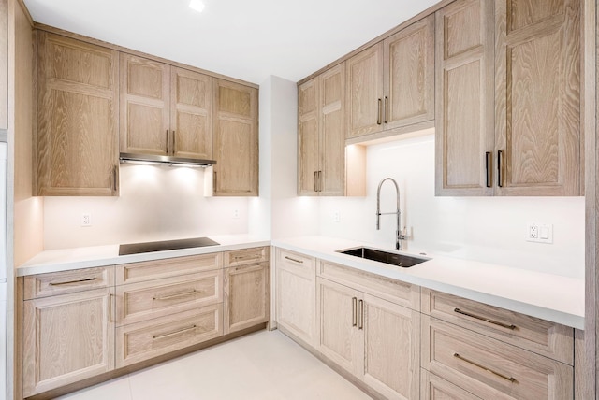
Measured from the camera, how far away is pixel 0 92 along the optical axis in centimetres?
160

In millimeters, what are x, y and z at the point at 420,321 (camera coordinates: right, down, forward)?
(669, 669, 1560)

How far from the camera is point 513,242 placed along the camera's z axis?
171 cm

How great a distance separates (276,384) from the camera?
2014mm

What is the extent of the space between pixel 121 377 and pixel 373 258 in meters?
2.15

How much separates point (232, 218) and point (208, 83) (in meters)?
1.40

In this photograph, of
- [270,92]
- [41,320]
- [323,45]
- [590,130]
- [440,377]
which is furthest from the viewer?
[270,92]

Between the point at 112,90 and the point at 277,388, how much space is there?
102 inches

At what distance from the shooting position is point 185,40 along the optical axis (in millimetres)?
2176

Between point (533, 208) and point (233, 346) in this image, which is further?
point (233, 346)

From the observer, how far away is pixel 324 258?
7.14ft

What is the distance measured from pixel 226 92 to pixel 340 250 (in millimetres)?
1893

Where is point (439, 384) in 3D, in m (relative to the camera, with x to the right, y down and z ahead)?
(0.73, 0.96, 1.47)

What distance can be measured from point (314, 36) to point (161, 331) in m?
2.56

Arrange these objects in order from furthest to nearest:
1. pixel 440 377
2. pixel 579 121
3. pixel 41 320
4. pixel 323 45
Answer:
pixel 323 45 → pixel 41 320 → pixel 440 377 → pixel 579 121

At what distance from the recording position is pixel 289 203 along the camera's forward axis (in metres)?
2.92

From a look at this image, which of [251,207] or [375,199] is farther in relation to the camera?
[251,207]

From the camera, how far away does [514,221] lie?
171 centimetres

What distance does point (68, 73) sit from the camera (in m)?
2.09

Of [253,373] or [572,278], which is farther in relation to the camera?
[253,373]

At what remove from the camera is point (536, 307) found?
114 cm

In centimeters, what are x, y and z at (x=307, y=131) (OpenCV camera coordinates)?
(8, -69, 284)

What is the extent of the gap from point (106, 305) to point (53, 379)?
1.67 ft
